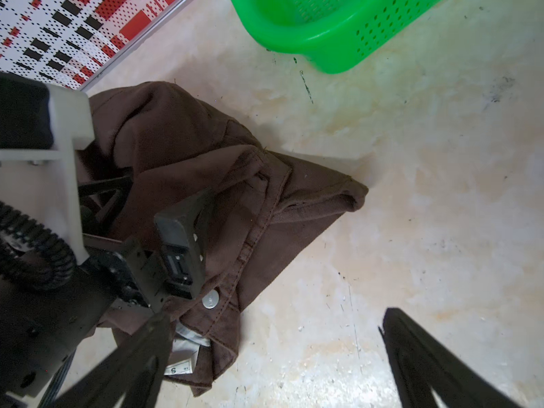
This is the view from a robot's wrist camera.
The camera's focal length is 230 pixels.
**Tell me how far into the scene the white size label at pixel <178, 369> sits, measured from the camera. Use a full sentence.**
The z-distance from the camera to the white size label at pixel <178, 369> is 23.5cm.

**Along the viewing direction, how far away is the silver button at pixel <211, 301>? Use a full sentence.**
In this image, the depth of the silver button at pixel <211, 301> is roughly 23.3cm.

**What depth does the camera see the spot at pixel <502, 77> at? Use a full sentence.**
The range from the camera to the spot at pixel <502, 77> is 18.1cm.

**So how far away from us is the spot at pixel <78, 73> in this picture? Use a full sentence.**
The range from the camera to the spot at pixel <78, 73> is 49.4cm.

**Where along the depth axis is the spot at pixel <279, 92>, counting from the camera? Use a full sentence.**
Judging by eye, the spot at pixel <279, 92> is 27.2cm from the camera.

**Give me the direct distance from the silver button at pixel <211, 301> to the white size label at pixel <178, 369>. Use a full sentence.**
Taking depth into account, the silver button at pixel <211, 301> and the white size label at pixel <178, 369> are 7.3cm apart.

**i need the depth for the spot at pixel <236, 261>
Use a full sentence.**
Looking through the camera, the spot at pixel <236, 261> is about 23.9cm away.

